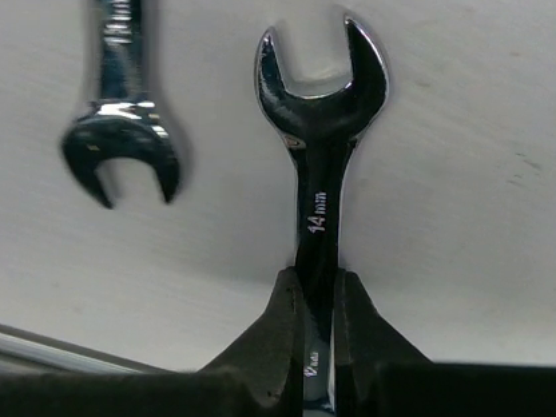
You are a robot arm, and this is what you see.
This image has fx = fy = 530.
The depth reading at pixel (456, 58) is 11.1 cm.
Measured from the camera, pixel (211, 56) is 11.6 cm away.
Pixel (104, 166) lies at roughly 13.5 cm from the camera.
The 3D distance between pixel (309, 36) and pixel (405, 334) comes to 9.7 cm.
